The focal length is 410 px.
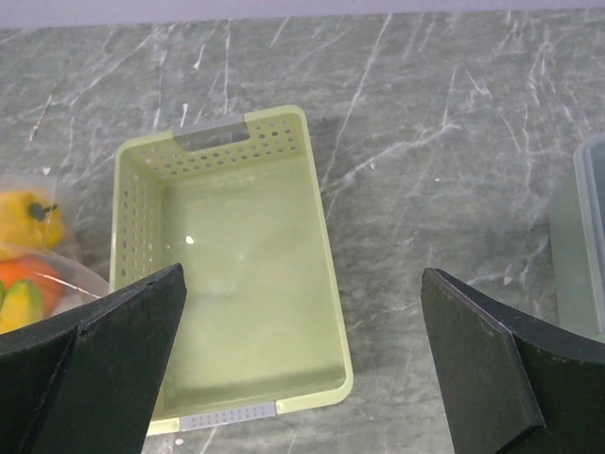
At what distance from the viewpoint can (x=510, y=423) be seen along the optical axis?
7.9cm

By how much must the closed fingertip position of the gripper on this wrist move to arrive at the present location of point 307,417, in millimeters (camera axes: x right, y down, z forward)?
(5, 166, 246)

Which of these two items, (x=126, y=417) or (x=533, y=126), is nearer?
(x=126, y=417)

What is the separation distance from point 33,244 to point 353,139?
0.374m

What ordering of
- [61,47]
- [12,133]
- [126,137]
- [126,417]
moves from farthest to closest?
[61,47] > [12,133] > [126,137] > [126,417]

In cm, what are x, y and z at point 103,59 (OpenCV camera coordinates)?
(-30.5, -25.8, 63.6)

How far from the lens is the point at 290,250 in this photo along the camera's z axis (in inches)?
18.28

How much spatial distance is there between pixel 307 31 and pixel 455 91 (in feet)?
0.758

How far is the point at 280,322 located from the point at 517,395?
1.216 feet

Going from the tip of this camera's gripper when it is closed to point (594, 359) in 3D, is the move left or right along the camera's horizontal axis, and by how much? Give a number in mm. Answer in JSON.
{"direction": "right", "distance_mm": 45}

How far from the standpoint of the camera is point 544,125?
18.70 inches

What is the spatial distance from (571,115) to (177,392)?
0.544 m

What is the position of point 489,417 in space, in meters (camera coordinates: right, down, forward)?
(0.042, 0.042, 0.089)

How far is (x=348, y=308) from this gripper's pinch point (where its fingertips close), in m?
0.292

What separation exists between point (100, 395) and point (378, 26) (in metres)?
0.600

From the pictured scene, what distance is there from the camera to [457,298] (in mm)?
109

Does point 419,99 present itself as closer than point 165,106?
Yes

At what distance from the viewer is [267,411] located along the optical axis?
0.327 m

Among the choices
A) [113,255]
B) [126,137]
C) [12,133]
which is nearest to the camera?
[113,255]

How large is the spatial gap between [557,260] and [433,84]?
10.51 inches

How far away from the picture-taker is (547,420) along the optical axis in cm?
6.7

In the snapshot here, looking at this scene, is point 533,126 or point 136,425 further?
point 533,126

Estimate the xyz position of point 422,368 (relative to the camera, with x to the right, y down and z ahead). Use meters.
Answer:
(0.117, 0.138, 0.395)

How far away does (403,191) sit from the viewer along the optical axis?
47.1 centimetres

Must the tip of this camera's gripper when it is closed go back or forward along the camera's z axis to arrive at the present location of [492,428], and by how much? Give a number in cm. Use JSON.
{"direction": "back", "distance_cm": 6.2}

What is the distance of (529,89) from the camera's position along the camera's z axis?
1.631 feet

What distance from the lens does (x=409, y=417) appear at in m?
0.381
